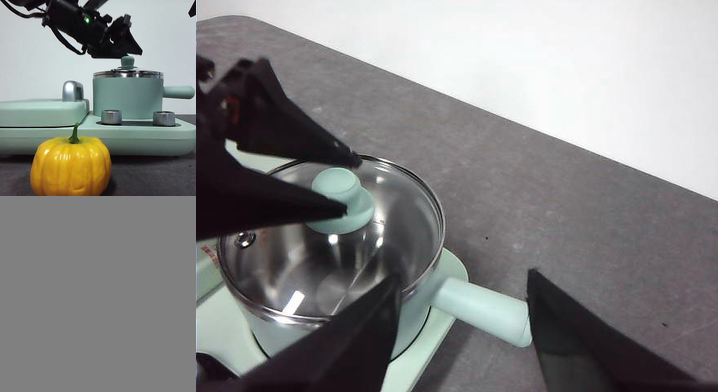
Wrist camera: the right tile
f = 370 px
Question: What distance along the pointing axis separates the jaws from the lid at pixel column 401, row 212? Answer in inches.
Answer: The lid at pixel column 401, row 212: 7 inches.

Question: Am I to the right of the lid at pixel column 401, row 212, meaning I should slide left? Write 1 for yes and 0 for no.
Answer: 1

